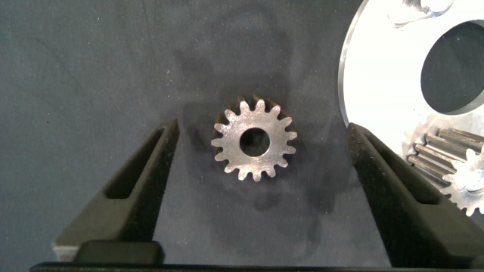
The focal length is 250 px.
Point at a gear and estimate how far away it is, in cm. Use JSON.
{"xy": [252, 119], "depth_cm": 11.9}
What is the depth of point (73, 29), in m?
0.123
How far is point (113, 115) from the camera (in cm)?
13.7
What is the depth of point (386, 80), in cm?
13.6
